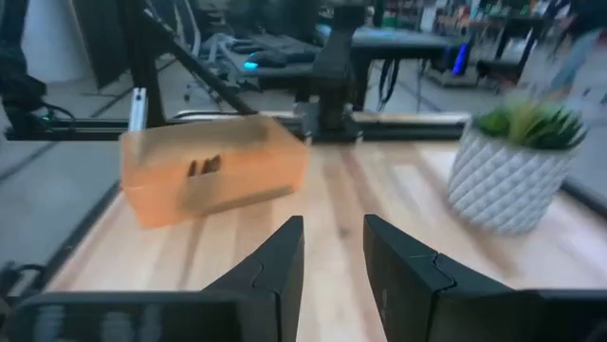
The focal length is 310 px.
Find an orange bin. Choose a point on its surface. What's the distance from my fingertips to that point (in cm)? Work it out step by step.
Where the fingertips would meet: pixel (334, 225), depth ≈ 10.9 cm
Orange bin: pixel (260, 175), depth ≈ 43.1 cm
Ahead = object depth - fingertip depth = 43.1 - 10.9 = 32.2 cm
Right of the fingertips ≈ -7.2 cm
Down from the fingertips ≈ -1.5 cm
Total distance = √(ahead² + right² + down²) = √(32.2² + (-7.2)² + (-1.5)²) = 33.0 cm
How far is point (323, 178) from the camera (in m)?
0.523
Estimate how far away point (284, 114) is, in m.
0.752
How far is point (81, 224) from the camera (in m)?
0.393
